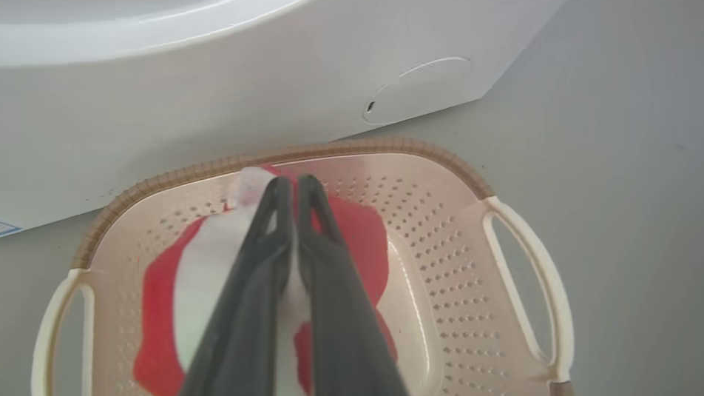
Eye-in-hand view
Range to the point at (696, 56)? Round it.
Approximately 55 centimetres
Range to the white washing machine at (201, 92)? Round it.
Approximately 25 centimetres
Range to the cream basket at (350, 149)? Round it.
Approximately 29 centimetres
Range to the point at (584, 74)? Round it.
Approximately 53 centimetres
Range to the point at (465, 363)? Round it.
Approximately 35 centimetres
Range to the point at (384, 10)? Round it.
Approximately 24 centimetres
